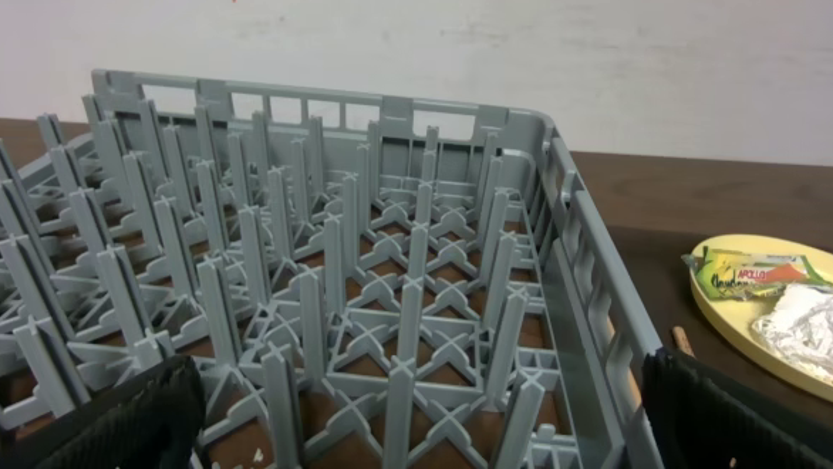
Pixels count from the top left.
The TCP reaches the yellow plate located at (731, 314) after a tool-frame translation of 24.3 centimetres right, 15.3 centimetres down and 21.4 centimetres forward.
